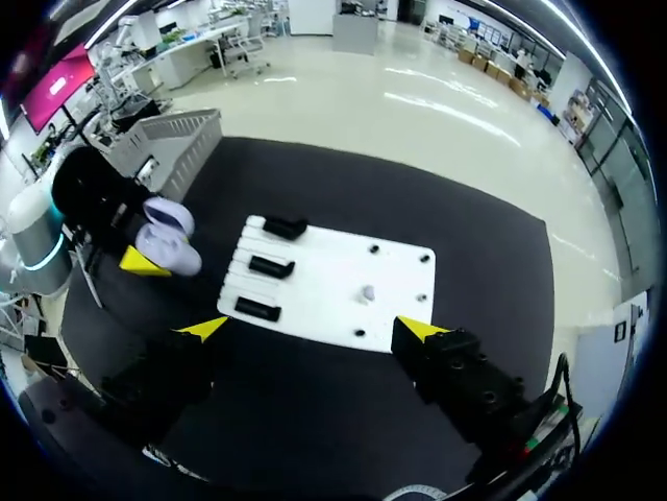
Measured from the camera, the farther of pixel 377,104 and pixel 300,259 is pixel 377,104.
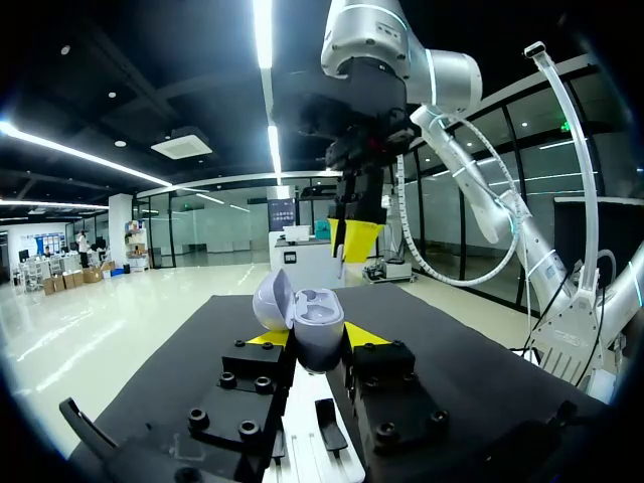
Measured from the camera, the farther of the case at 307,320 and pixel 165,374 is pixel 165,374.
